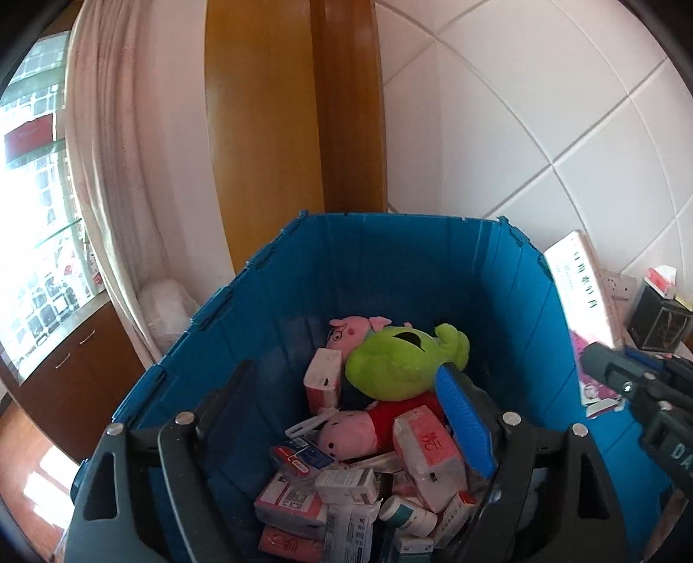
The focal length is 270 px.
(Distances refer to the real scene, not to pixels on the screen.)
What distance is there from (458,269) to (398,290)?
0.135 metres

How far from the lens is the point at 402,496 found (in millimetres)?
233

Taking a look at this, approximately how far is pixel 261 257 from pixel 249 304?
0.071 meters

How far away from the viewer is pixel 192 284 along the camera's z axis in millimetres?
1087

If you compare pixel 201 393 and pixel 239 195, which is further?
pixel 239 195

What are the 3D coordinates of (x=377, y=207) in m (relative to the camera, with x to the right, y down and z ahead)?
(0.069, -0.183, 0.550)

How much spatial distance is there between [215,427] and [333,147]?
1.784 feet

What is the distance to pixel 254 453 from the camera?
10.10 inches

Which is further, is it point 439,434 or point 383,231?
point 383,231

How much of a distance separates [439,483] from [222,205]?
0.714m

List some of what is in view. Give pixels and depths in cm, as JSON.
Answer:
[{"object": "green plush toy", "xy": [399, 364], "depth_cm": 31.1}, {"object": "deep blue plastic crate", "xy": [269, 329], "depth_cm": 32.9}, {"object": "pink pig plush", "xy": [347, 435], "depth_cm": 31.2}]

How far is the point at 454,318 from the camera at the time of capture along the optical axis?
56.7 cm

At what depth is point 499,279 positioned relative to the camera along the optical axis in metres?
0.421

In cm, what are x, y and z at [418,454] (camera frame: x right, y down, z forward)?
(7.4, 16.4, 22.8)

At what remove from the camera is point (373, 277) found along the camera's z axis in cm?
55.3

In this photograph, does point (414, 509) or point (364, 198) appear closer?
point (414, 509)

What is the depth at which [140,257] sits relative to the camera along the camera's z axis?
0.890 metres

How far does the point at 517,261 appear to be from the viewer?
1.157 feet
